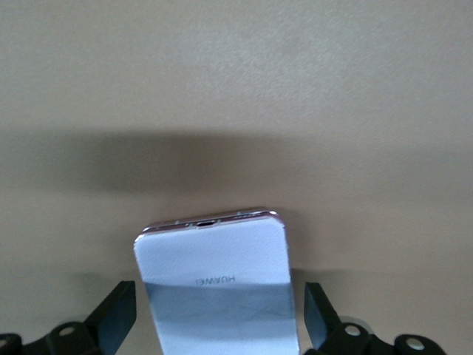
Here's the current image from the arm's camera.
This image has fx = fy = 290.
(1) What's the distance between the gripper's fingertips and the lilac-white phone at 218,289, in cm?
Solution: Around 2.5 centimeters to the lilac-white phone at 218,289.
